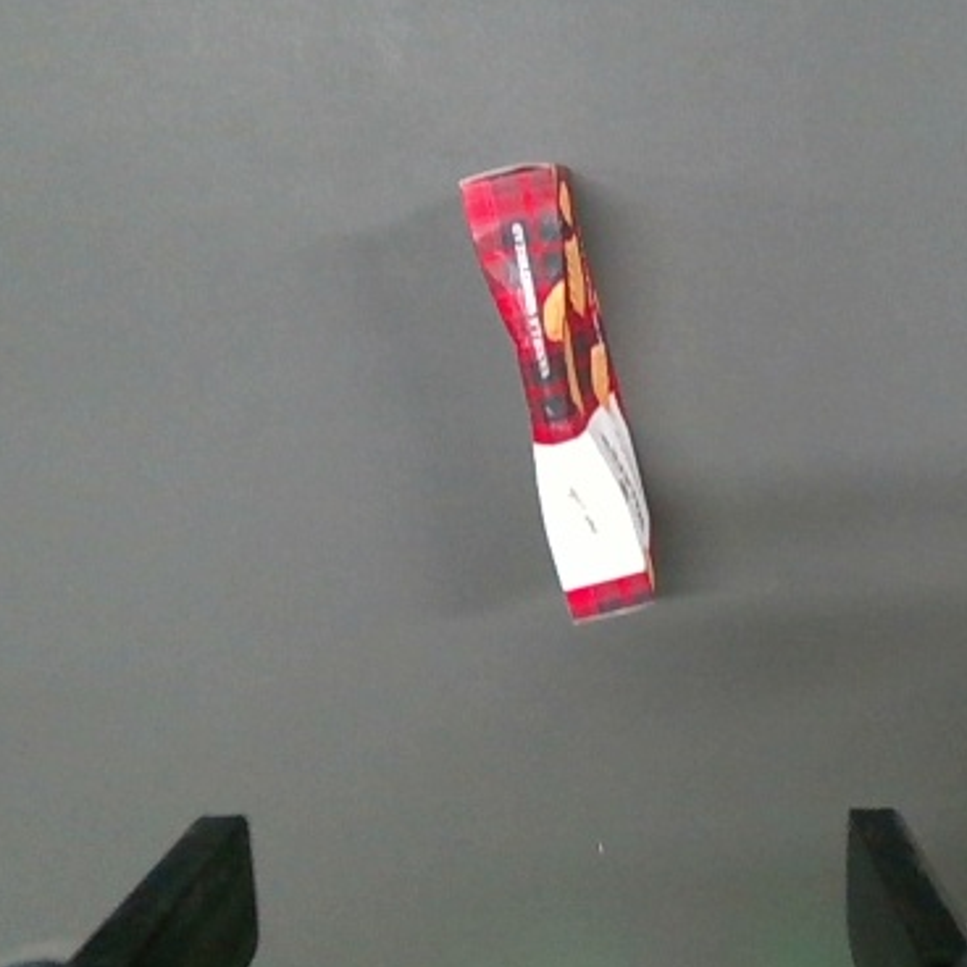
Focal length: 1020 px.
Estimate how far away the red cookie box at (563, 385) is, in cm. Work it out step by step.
Physical size: about 22.4 cm
Edge pixels: (510, 169), (618, 610)
Size in pixels = sqrt((618 - 510)^2 + (610 - 169)^2) = 454 px
Distance = focal length * physical size / size in pixels = 1020 * 22.4 / 454 = 50.3 cm
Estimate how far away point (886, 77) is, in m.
0.53
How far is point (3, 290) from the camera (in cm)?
54.6
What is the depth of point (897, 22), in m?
0.52
